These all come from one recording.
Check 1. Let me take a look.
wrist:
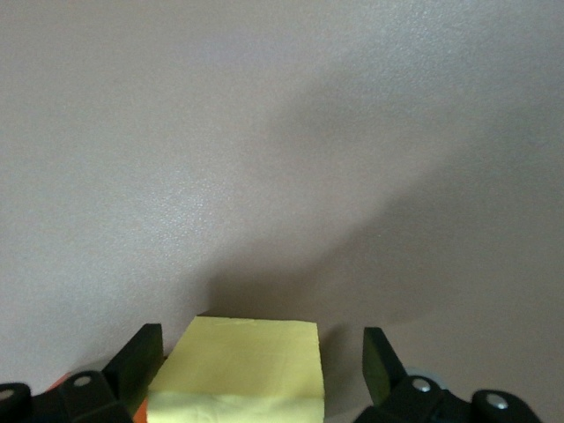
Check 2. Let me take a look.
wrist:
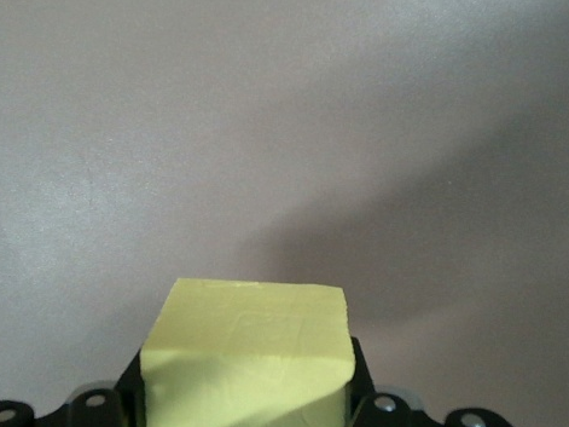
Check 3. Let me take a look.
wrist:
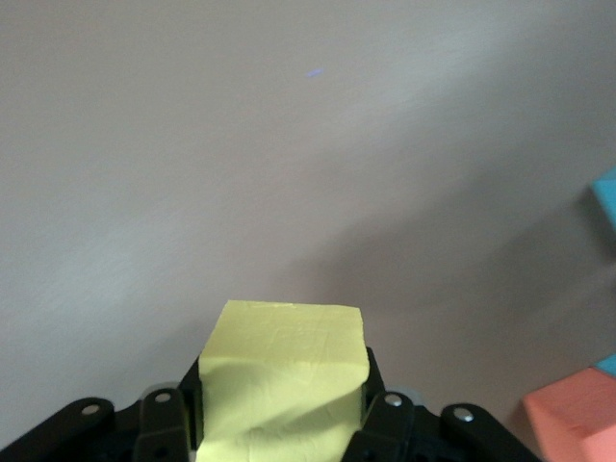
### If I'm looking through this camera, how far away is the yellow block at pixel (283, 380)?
125 millimetres

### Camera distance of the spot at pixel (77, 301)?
270 millimetres

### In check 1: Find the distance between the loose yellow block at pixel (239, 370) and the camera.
132 millimetres

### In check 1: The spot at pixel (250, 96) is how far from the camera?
160 millimetres

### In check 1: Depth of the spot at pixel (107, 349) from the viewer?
184 millimetres

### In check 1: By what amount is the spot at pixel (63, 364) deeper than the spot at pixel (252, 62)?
28 millimetres

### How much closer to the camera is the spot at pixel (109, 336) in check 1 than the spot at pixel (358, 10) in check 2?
58 millimetres

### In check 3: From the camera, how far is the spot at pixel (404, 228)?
283 millimetres

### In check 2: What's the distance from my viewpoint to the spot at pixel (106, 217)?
251 millimetres

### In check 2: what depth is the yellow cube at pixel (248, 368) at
125 millimetres

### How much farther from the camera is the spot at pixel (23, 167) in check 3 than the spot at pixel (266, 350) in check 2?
133 millimetres

